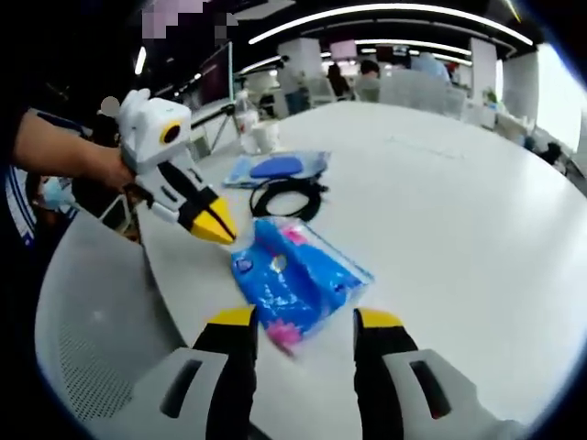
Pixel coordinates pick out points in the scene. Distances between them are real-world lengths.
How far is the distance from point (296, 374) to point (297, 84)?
3.675 metres

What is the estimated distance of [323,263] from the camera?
169 millimetres

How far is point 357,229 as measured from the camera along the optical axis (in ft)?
0.772

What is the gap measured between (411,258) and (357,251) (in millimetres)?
63

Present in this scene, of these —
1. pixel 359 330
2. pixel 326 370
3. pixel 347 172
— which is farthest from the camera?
pixel 347 172

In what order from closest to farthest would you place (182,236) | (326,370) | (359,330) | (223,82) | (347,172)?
1. (359,330)
2. (326,370)
3. (182,236)
4. (347,172)
5. (223,82)

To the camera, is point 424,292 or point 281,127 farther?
point 281,127

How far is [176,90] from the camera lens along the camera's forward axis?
3309 mm

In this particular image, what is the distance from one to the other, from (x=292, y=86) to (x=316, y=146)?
3.238m

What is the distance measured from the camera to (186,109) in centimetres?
14.7

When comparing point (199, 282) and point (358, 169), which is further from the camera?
point (358, 169)

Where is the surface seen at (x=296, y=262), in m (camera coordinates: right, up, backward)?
(-0.005, -0.036, -0.172)

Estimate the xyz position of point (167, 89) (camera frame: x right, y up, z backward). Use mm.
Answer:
(-3438, 3402, -3149)

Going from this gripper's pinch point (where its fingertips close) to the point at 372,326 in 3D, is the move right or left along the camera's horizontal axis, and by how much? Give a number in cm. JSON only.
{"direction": "right", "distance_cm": 2.3}

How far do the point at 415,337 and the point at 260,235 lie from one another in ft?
0.597

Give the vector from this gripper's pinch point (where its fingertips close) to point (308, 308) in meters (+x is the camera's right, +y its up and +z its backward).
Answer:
(-0.006, -0.018, -0.026)

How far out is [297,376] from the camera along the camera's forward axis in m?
0.124

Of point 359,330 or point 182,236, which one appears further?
point 182,236

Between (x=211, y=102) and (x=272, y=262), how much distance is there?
2.596ft

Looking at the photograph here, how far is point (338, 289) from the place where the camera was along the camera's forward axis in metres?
0.153

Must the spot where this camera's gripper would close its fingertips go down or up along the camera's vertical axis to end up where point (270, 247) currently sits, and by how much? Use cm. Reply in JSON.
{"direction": "up", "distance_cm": 3.0}

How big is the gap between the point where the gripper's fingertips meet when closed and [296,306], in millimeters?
38

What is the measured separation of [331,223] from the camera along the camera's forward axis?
0.251 meters

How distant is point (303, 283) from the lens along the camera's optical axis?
0.538 ft

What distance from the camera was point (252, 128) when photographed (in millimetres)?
406

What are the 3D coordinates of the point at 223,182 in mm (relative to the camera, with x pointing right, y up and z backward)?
(-163, 82, -373)

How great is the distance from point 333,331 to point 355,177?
25.5 cm
